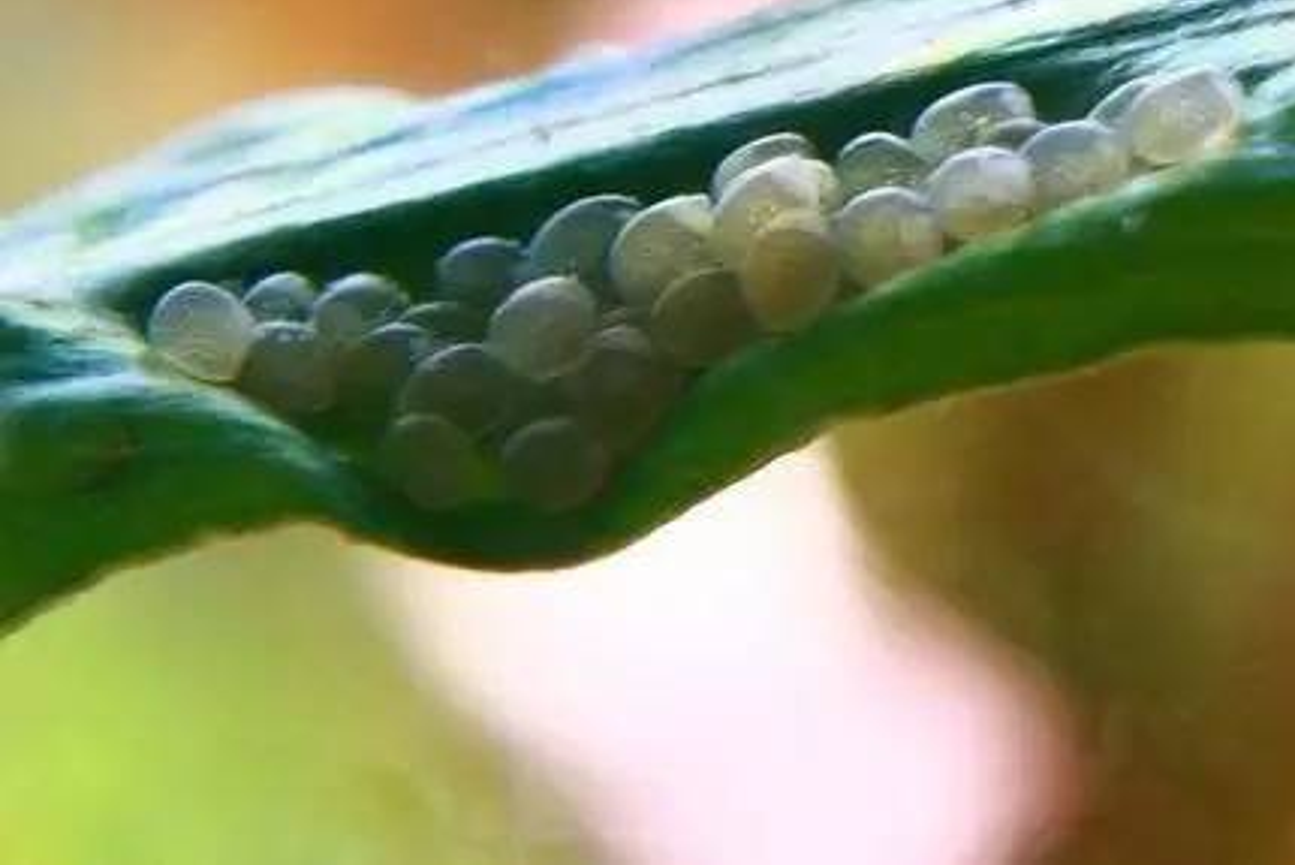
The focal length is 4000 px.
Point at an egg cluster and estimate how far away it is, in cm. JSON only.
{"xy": [661, 287], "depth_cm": 5.4}
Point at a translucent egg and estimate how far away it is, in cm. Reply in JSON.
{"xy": [769, 203], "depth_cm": 5.5}
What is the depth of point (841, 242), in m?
0.053
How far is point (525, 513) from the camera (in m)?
0.053
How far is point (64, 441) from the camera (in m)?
0.053
